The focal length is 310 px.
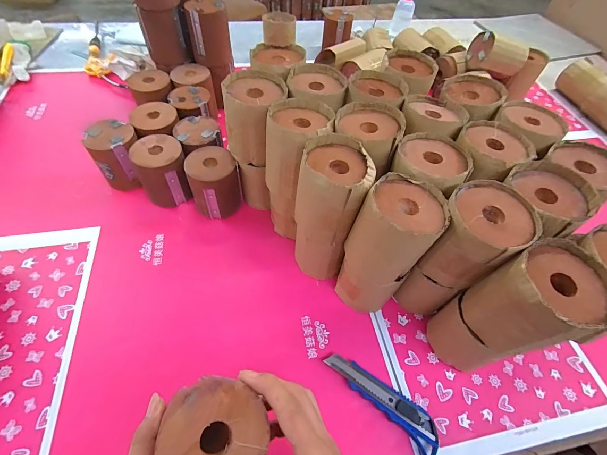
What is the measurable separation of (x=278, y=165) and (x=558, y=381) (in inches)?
18.83

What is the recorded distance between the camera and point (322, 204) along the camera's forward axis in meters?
0.34

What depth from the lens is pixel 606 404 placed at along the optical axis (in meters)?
0.40

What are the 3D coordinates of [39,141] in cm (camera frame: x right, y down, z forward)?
(-54.9, -18.0, 63.4)

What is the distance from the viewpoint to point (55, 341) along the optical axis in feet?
1.34

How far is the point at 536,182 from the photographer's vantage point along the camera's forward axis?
343 mm

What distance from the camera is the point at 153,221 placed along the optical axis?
0.53 metres

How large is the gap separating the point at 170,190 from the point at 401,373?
1.486 ft

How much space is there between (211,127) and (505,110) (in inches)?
17.90

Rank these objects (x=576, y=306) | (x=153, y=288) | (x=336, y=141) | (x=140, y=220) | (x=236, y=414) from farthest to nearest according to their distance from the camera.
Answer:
(x=140, y=220) → (x=153, y=288) → (x=336, y=141) → (x=576, y=306) → (x=236, y=414)

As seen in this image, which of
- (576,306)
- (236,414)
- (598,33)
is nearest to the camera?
(236,414)

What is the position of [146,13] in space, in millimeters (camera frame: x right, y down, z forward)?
(-286, -391, 556)

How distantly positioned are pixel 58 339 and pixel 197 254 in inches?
8.26

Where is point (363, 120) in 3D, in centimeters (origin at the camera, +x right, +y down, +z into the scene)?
(7.8, -13.9, 39.6)

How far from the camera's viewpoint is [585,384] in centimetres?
41.3

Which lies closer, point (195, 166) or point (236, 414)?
point (236, 414)

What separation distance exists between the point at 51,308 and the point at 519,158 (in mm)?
647

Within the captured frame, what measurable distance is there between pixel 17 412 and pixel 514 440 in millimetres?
598

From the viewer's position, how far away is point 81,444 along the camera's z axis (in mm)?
355

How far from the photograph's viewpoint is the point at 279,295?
0.47 meters

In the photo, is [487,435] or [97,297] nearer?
[487,435]

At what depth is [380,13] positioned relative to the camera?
1676 millimetres

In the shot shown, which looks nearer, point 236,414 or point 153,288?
point 236,414
